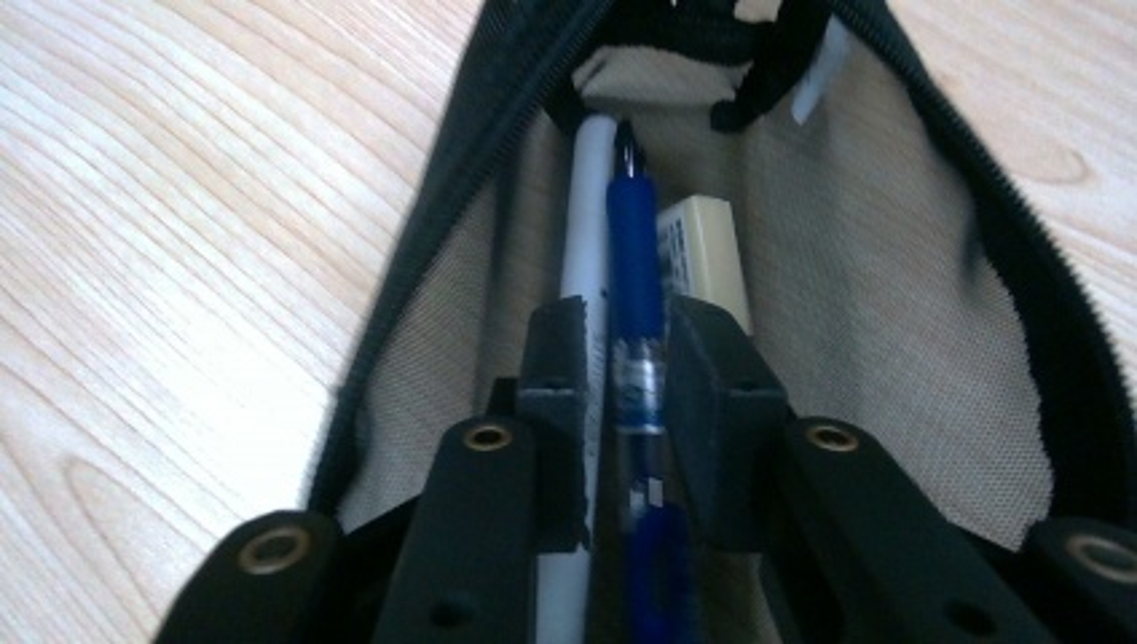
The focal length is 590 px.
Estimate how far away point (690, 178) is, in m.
0.16
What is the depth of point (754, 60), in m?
0.14
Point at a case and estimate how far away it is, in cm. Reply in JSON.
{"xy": [870, 269], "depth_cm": 14.9}
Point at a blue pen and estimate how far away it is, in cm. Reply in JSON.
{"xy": [636, 269], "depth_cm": 11.6}
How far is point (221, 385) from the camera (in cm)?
14.7
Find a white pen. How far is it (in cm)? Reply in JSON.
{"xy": [583, 189], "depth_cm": 13.3}
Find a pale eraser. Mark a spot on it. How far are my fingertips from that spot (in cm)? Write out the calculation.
Where the fingertips would meet: at (613, 355), depth ≈ 11.2 cm
Pale eraser: at (703, 253), depth ≈ 11.1 cm
Forward = object depth − fingertip depth = 11.1 − 11.2 = -0.1 cm
Right of the fingertips ≈ 1.7 cm
Down from the fingertips ≈ -1.9 cm
Straight-line distance = √(forward² + right² + down²) = √((-0.1)² + 1.7² + (-1.9)²) = 2.6 cm
